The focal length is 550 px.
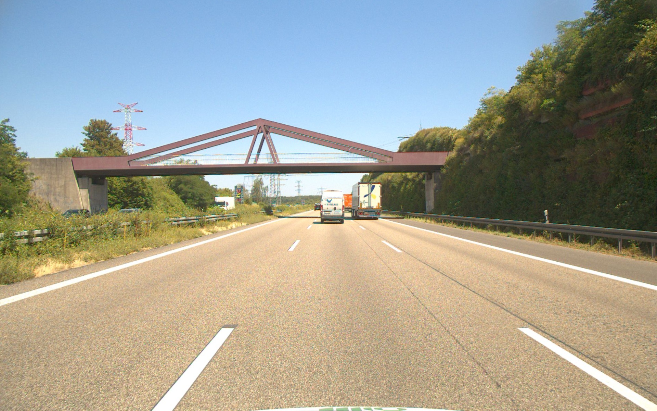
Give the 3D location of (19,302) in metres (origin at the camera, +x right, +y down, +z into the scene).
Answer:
(-4.92, 1.50, 8.65)

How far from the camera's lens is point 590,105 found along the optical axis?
95.6 feet

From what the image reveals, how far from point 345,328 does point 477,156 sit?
4600 cm

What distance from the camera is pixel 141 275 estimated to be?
39.7 ft

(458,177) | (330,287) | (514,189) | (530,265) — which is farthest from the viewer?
(458,177)

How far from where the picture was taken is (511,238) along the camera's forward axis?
84.1 feet

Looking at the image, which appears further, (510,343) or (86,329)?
(86,329)

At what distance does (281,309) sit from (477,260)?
8.85 meters

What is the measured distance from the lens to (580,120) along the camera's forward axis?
3052cm

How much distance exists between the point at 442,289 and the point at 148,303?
5.22 m

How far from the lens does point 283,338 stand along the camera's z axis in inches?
256

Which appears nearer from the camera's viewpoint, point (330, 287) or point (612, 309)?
point (612, 309)

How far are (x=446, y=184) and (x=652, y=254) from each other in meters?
44.7

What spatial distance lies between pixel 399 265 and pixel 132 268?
6633mm

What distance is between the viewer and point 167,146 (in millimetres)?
66643

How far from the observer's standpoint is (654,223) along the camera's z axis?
66.8ft

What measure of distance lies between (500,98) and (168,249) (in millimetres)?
36894

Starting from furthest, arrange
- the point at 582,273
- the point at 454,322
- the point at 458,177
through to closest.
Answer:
the point at 458,177, the point at 582,273, the point at 454,322

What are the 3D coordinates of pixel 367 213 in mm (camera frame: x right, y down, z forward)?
(3647, 1203, 60105)

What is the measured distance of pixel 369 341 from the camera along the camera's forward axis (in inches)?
247

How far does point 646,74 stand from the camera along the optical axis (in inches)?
939

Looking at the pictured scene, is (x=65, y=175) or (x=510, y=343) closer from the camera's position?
(x=510, y=343)

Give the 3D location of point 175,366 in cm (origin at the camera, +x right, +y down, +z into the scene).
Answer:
(-151, 149, 526)
